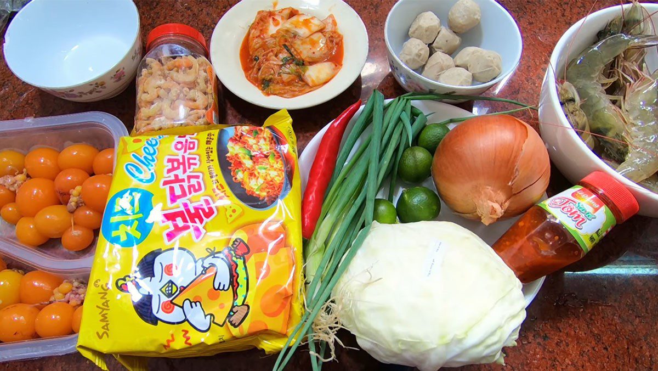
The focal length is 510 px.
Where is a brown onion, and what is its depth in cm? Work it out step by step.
Pixel: (491, 167)
Edge pixels: (433, 176), (547, 158)
Size in pixels = √((547 - 433)² + (176 - 158)²) = 115 px
Physical size ≈ 10.3 cm
Distance = focal length · physical size / size in pixels = 510 · 10.3 / 115 = 45.7 cm
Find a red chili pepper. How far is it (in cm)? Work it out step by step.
Pixel: (323, 170)
Edge pixels: (301, 234), (359, 99)
Size in pixels = √((359 - 301)² + (234 - 99)²) = 147 px
Physical size ≈ 14.0 cm
Distance = focal length · physical size / size in pixels = 510 · 14.0 / 147 = 48.6 cm
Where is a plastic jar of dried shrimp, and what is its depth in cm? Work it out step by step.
Pixel: (175, 81)
Edge pixels: (171, 127), (180, 24)
Size in pixels = √((180 - 171)² + (127 - 24)²) = 103 px
Physical size ≈ 10.6 cm
Distance = focal length · physical size / size in pixels = 510 · 10.6 / 103 = 52.5 cm
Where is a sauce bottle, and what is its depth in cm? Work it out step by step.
Pixel: (565, 226)
Edge pixels: (506, 263), (625, 189)
Size in pixels = √((625 - 506)² + (263 - 189)²) = 140 px
Physical size ≈ 12.0 cm
Distance = focal length · physical size / size in pixels = 510 · 12.0 / 140 = 43.7 cm
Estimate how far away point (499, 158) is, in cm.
44.7
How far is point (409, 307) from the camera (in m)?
0.402
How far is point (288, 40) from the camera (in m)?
0.586
